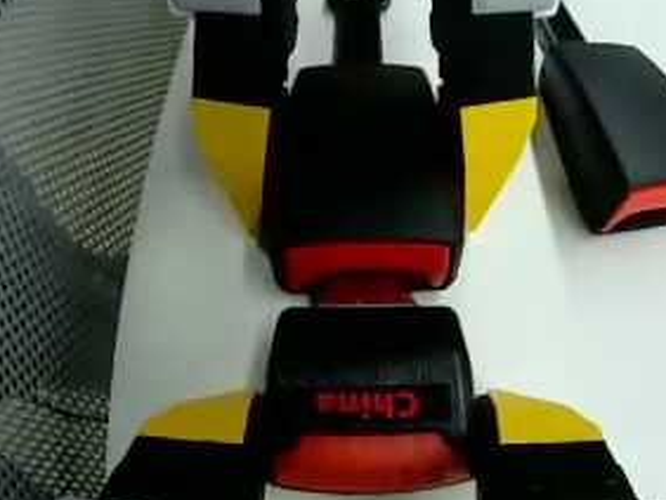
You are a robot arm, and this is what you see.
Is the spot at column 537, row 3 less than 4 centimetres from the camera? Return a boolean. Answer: False
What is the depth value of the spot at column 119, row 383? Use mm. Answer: 138 millimetres or so.
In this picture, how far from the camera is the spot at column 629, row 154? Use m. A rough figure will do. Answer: 0.13 metres or so.
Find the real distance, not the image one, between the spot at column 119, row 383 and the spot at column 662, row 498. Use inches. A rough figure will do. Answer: They're about 7 inches apart.
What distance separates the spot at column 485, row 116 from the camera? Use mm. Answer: That's 126 millimetres.
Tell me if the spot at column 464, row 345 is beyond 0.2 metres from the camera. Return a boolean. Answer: False
